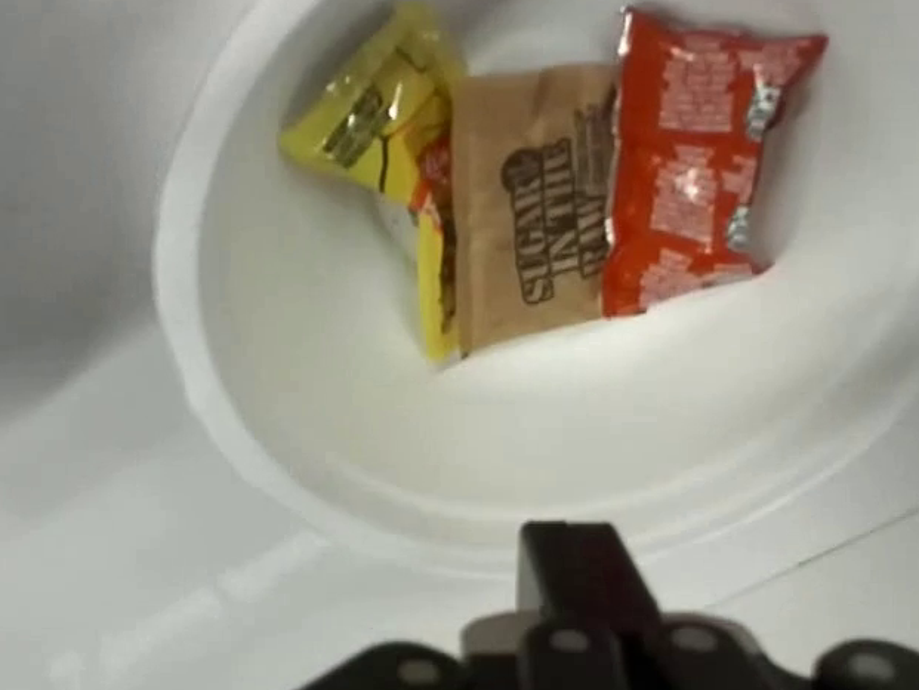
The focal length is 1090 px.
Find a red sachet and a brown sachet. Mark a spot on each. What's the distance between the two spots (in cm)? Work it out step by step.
Red sachet: at (711, 79), depth ≈ 20.7 cm
Brown sachet: at (533, 145), depth ≈ 21.6 cm
Difference in the image plane ≈ 3.4 cm
Depth difference = 21.6 − 20.7 = 0.9 cm
Straight-line distance = √(difference in the image plane² + depth difference²) = √(3.4² + 0.9²) = 3.5 cm
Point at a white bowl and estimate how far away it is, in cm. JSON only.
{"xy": [659, 419], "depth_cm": 24.4}
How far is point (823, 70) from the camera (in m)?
0.208
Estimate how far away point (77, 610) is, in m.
0.320
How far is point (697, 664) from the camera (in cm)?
12.3
